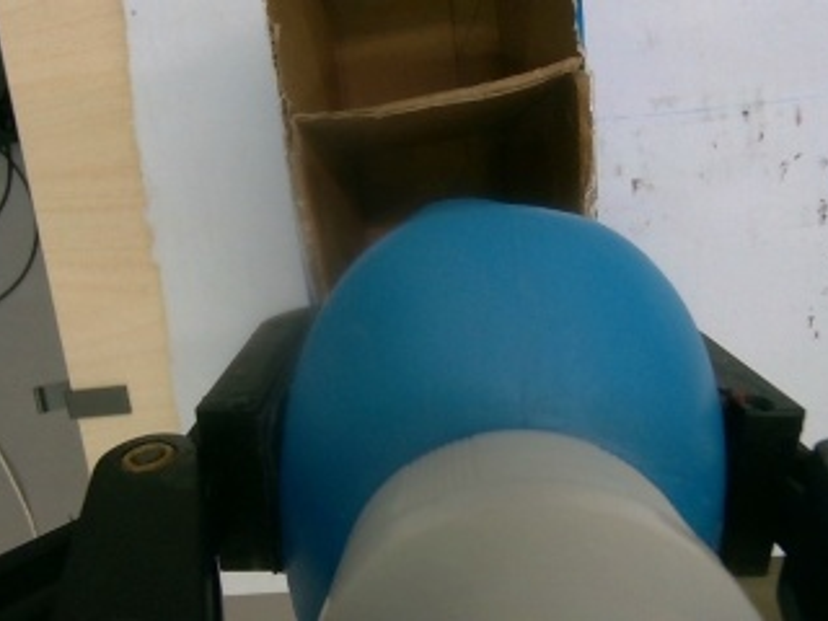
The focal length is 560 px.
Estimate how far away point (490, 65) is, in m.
0.33
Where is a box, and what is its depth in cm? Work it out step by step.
Location: (438, 97)
Edge pixels: (287, 149), (589, 108)
Span in pixels = √((589 − 287)² + (149 − 108)²) = 305 px
True span ≈ 10.0 cm
Distance from the camera = focal length × true span / span in pixels = 560 × 10.0 / 305 = 18.4 cm
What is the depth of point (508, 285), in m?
0.07
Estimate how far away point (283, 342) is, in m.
0.09
